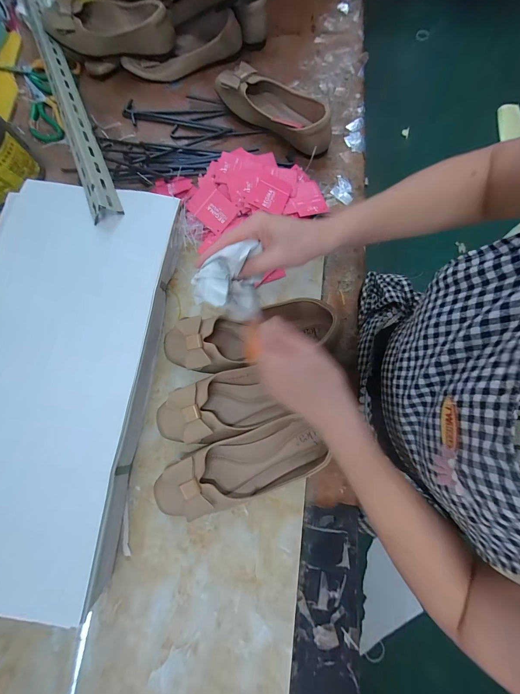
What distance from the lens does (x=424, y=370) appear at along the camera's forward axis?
26.3cm

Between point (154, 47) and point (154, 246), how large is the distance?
408mm

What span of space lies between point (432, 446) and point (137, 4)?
34.25 inches

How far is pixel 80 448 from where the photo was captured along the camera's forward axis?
0.416 meters

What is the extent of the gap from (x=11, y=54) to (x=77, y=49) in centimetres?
19.2

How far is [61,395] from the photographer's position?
17.08 inches

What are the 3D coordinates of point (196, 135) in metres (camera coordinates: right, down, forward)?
(-0.128, -0.427, 0.530)

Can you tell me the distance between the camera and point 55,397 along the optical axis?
42.9cm

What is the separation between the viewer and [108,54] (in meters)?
0.514

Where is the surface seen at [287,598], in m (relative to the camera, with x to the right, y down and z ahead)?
(0.034, 0.323, 0.375)

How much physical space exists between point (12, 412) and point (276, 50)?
2.782 feet

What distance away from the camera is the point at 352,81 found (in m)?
0.551

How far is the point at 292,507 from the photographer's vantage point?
396 millimetres

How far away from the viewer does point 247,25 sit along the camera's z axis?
21.11 inches

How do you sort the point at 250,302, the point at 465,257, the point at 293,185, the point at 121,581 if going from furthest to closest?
the point at 293,185, the point at 121,581, the point at 250,302, the point at 465,257

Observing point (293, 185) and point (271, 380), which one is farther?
point (293, 185)

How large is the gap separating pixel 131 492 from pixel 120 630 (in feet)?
0.527

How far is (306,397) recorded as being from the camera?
0.293m

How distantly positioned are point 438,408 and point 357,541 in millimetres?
264

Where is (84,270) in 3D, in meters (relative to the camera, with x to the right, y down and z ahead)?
(-0.298, -0.131, 0.451)

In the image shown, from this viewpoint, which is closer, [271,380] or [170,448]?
[271,380]

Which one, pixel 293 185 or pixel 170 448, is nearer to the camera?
pixel 170 448

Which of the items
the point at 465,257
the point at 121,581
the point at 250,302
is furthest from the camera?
the point at 121,581
